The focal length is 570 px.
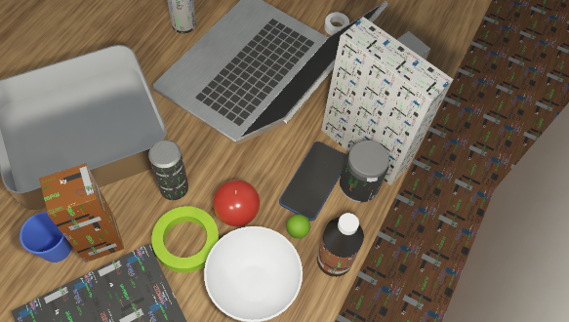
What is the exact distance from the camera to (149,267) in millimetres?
956

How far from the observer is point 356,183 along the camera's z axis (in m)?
0.992

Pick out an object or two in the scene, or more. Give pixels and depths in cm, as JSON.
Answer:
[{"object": "box", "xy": [382, 95], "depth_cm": 90.7}, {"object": "ball", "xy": [298, 226], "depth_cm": 98.2}, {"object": "laptop", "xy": [252, 69], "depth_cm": 117.3}, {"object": "cup", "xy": [44, 238], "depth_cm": 97.7}]

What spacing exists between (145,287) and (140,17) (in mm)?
612

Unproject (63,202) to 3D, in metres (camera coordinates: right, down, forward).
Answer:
(-0.312, 0.059, 0.802)

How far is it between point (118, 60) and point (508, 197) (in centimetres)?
123.7

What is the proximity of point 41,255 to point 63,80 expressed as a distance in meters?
0.385

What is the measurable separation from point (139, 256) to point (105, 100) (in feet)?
1.135

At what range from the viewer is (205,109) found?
112.2 centimetres

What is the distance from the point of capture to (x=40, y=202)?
0.999 meters

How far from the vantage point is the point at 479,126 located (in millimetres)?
2215

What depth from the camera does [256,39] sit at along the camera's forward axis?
3.978 feet

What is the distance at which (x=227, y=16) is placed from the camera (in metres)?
1.241

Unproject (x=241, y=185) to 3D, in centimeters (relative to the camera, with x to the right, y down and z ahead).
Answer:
(-7.4, 4.3, 97.8)

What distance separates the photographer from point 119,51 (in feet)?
3.701
